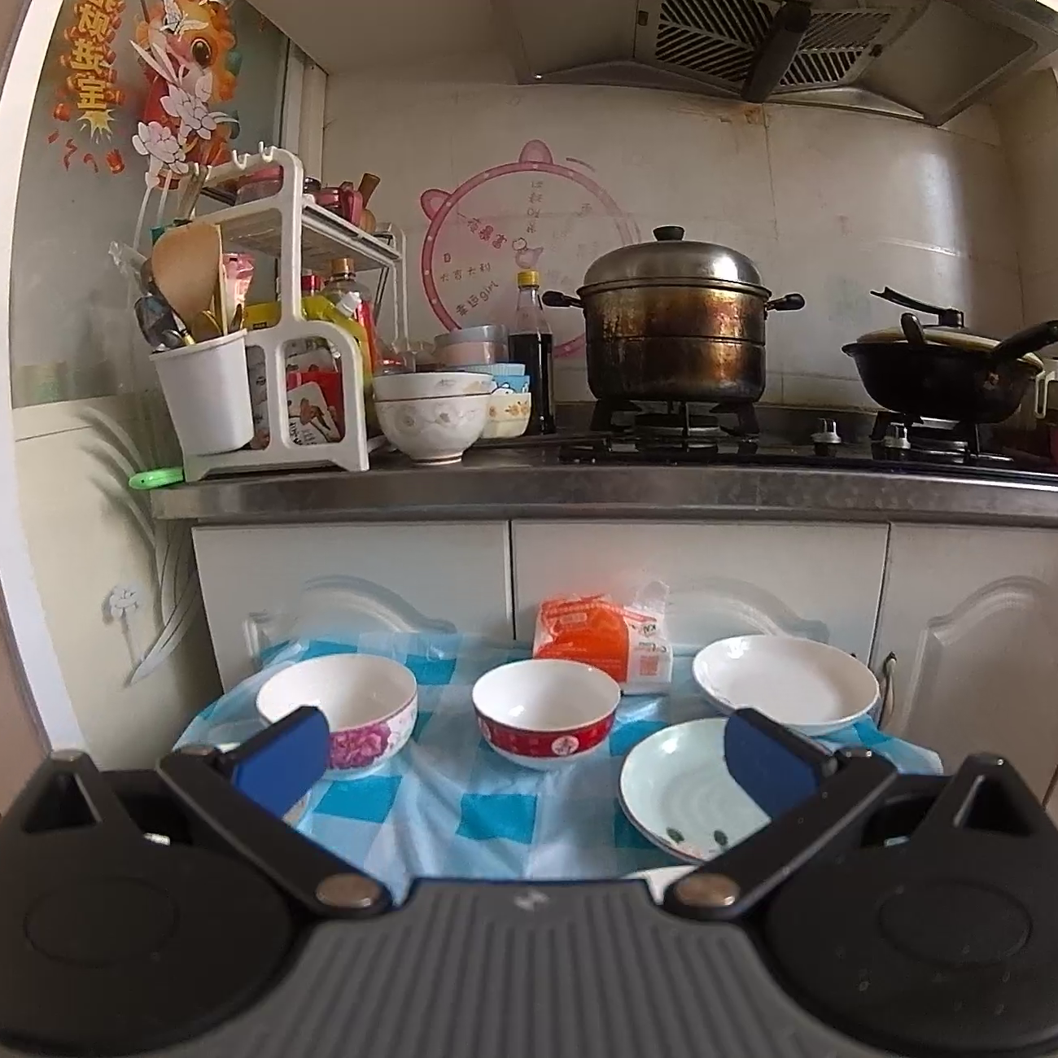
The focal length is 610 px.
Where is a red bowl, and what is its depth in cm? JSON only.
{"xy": [545, 711], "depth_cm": 48.7}
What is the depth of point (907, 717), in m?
0.609
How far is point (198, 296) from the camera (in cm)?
49.1
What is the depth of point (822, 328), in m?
0.944
